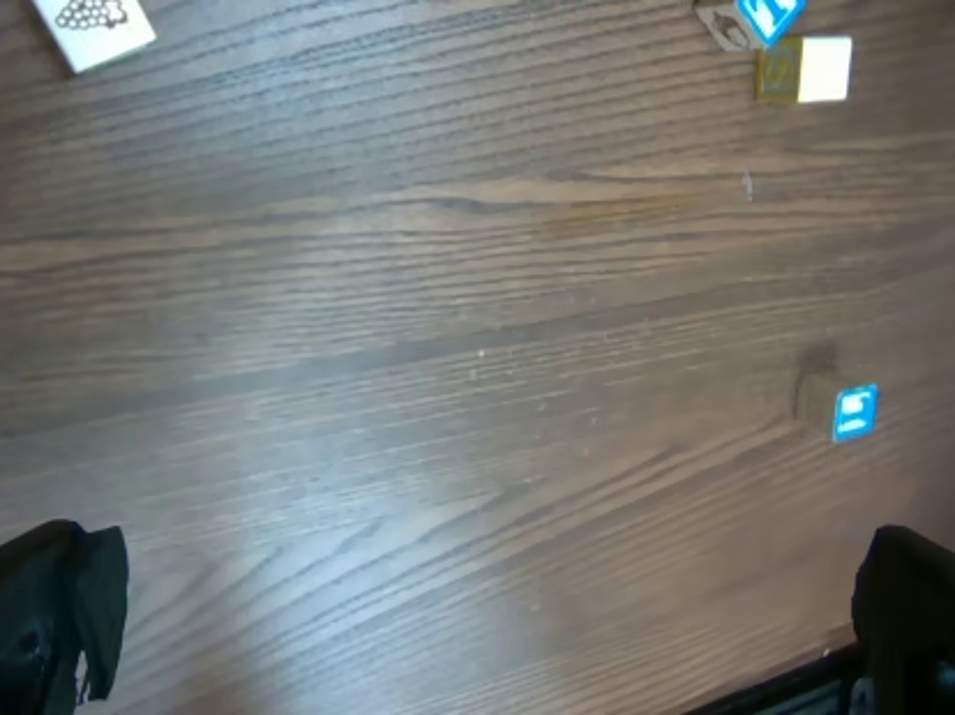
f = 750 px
With respect to the gripper, is the yellow cube near [803, 77] located on the left or on the right? right
can u tell if the blue-topped cube near [750, 3] is left or right of gripper right
Based on the wrist camera, what up or down move of the end effector aligns it with the yellow cube near [803, 77]? 1.1 cm up
Suppose you drive the end effector forward by 50 cm. Would you still come up short of the yellow cube near [803, 77]? no
